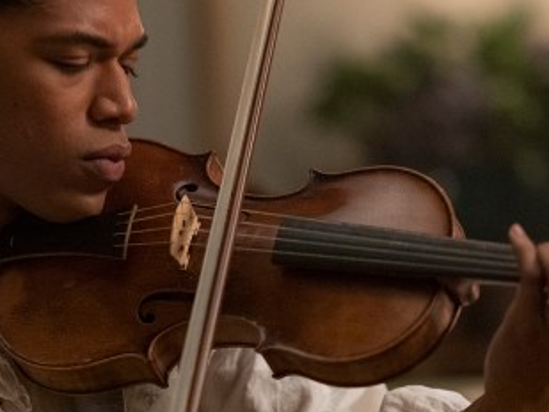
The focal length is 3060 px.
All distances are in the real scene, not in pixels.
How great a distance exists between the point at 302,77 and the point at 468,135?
12.9 inches

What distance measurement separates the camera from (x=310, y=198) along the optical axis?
2346mm

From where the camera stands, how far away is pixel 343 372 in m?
2.10

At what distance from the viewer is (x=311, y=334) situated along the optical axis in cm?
214

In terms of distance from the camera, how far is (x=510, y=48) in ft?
19.1

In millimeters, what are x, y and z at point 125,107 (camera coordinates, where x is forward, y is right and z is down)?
(2358, -115, -76)

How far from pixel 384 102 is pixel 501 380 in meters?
3.54

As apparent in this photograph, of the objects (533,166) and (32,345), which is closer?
(32,345)

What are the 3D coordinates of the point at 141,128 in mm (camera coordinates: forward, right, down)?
(4638, -202, -117)

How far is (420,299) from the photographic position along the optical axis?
209cm

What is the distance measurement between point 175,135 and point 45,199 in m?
2.46

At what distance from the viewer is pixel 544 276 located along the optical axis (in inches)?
79.4

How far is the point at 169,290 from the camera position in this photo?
2284mm

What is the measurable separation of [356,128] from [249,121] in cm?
352

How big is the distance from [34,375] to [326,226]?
252 mm

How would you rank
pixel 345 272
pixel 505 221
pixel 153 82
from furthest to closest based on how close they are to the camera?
pixel 505 221 → pixel 153 82 → pixel 345 272

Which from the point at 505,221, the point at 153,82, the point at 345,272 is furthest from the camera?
the point at 505,221

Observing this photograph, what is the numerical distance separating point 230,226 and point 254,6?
3.36 metres

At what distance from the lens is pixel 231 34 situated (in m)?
5.21

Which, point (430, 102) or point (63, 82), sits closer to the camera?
point (63, 82)

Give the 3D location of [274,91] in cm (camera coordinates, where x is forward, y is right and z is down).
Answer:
(565, 0, -21)

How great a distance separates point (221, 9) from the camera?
202 inches
